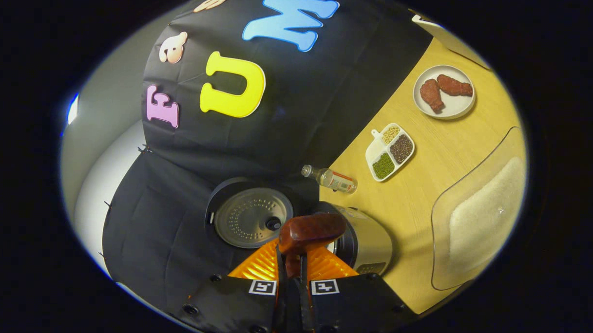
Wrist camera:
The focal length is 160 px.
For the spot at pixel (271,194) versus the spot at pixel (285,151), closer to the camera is the spot at pixel (271,194).
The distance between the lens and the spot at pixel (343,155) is 70.0 cm.
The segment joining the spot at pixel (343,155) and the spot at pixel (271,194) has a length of 46.6 cm.
